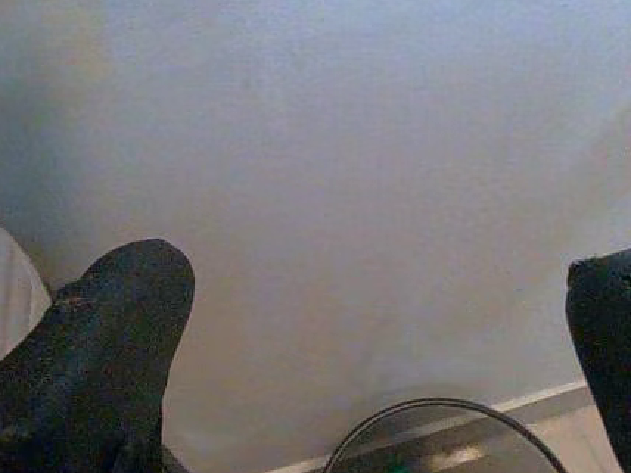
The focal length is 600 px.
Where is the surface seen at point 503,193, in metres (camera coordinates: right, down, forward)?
(0.133, -0.030, 0.430)

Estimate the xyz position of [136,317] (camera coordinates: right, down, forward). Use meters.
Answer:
(-0.023, 0.011, 0.080)

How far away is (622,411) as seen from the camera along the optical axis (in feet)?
0.275

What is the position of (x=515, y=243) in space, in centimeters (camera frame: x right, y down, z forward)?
(15.9, 0.6, 48.3)

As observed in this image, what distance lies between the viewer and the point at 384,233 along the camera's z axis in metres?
0.427

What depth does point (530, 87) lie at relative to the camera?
354mm

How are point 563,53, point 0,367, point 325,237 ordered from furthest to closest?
point 325,237, point 563,53, point 0,367

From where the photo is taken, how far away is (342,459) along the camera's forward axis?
67.4 centimetres

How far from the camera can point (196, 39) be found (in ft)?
0.862

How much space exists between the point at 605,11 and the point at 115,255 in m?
0.320

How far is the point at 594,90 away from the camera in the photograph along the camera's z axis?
0.372 metres

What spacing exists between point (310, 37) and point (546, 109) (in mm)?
173

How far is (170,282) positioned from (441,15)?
0.245m

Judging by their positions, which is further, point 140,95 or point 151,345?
point 140,95

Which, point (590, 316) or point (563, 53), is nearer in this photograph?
point (590, 316)

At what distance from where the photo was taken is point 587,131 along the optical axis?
0.402m

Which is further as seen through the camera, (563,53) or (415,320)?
(415,320)

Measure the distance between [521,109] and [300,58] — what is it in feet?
0.506

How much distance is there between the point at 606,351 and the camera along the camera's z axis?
8.9cm

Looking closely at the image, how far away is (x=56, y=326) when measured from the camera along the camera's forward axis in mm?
73

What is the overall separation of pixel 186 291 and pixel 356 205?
29.6 cm

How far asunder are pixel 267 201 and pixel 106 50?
0.136m

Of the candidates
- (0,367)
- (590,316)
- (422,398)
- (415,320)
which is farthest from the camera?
(422,398)
